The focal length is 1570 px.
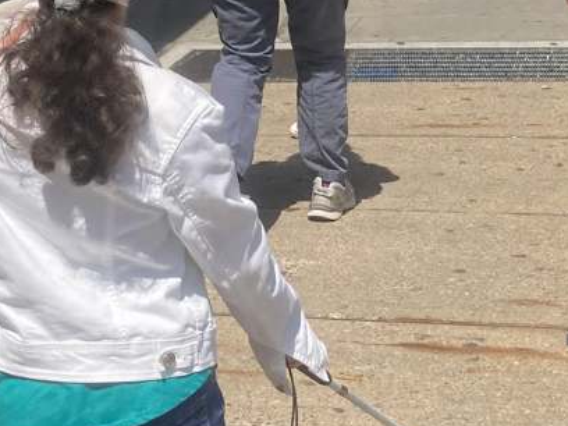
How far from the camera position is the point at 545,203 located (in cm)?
606

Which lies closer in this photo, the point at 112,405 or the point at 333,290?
the point at 112,405

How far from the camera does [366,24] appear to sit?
9.49 metres

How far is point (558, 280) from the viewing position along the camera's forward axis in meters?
5.27

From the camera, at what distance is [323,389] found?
14.9ft

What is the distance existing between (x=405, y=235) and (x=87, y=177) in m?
3.58

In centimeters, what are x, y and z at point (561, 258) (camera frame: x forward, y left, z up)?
(547, -97, -16)

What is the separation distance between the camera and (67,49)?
2.29 metres

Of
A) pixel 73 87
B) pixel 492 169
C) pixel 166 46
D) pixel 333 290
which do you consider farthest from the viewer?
pixel 166 46

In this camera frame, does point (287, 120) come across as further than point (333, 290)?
Yes

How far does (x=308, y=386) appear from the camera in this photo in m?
4.51

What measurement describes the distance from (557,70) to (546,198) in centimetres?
219

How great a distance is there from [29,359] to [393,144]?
4.68 meters

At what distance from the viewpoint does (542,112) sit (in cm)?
739

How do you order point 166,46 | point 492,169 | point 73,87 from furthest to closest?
point 166,46 → point 492,169 → point 73,87

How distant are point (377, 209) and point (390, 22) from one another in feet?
11.7

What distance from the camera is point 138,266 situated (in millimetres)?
2397

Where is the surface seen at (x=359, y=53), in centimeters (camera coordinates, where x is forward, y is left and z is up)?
(869, -42, 88)

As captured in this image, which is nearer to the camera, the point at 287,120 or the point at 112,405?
the point at 112,405

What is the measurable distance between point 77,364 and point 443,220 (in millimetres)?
3674

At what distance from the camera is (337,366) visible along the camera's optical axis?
4.63 m

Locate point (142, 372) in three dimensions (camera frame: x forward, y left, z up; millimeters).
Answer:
(2366, 213, -240)

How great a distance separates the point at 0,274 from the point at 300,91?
3.71 m
